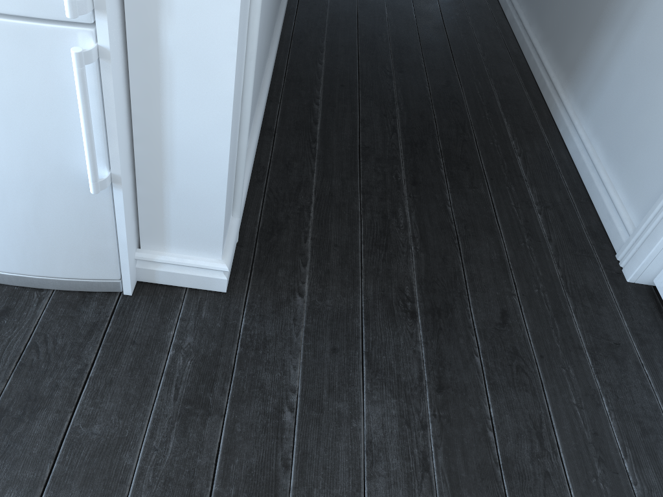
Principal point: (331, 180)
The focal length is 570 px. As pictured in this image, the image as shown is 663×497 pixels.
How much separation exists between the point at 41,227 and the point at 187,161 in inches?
15.7

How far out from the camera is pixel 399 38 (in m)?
3.09

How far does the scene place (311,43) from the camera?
9.45 feet

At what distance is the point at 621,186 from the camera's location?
2.14 meters

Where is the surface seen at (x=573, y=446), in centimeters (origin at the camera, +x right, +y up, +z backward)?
(63, -69, -148)

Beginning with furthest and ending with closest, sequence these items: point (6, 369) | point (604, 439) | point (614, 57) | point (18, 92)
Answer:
point (614, 57), point (604, 439), point (6, 369), point (18, 92)

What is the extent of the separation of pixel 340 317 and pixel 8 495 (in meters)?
0.88

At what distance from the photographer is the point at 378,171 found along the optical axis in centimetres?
220

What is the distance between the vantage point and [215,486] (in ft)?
4.15

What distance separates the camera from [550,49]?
2.93 metres

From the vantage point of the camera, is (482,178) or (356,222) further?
(482,178)

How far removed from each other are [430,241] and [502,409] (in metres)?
0.61

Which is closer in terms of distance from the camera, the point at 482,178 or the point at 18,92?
the point at 18,92

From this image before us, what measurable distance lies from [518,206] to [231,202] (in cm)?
115

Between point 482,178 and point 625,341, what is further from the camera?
point 482,178

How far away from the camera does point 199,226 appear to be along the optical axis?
4.95 ft

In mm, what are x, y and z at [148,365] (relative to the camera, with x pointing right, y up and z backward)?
(-465, -470, -1449)

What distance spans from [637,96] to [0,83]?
2.06m

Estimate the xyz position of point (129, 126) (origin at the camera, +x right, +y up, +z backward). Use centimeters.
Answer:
(-46, 12, -131)

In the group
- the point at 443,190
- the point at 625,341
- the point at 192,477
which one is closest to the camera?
the point at 192,477

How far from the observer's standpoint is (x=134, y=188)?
4.75 feet

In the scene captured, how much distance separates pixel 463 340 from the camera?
1.68 meters

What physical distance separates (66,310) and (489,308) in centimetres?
123
